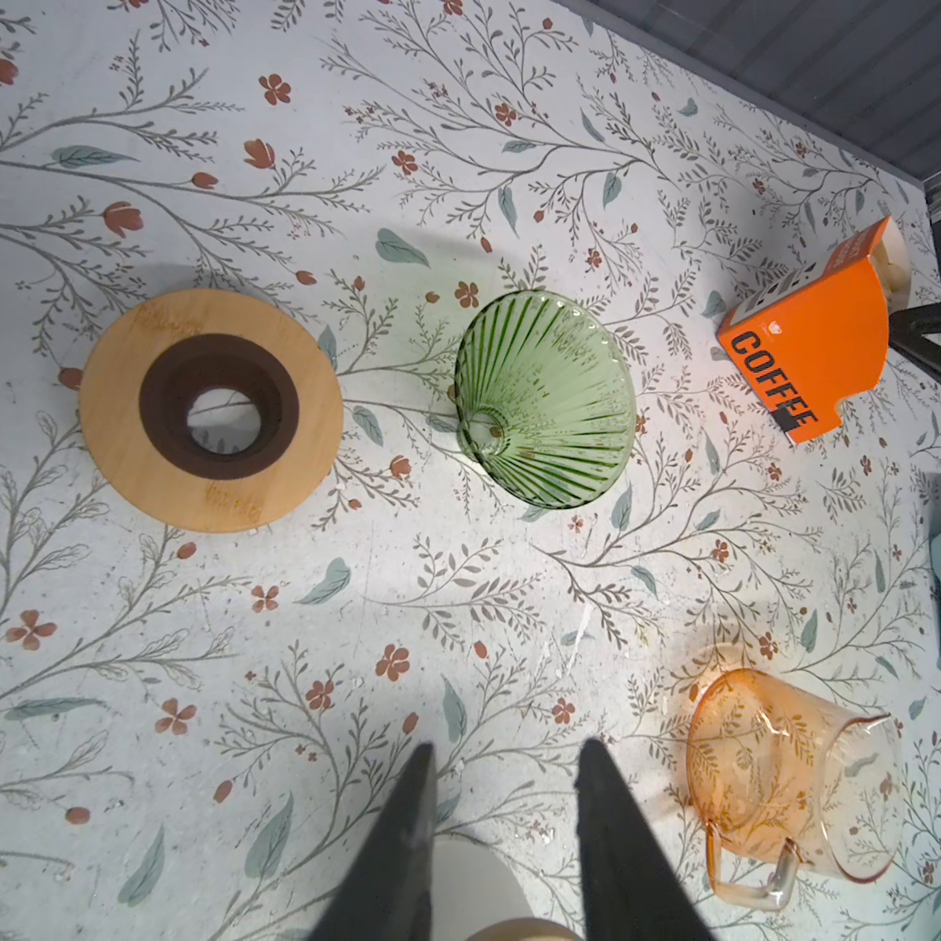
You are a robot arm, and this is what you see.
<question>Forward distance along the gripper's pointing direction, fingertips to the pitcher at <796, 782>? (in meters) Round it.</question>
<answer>~0.13 meters.</answer>
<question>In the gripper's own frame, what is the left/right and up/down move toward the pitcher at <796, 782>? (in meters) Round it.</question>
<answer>0.17 meters right; 0.19 meters down.</answer>
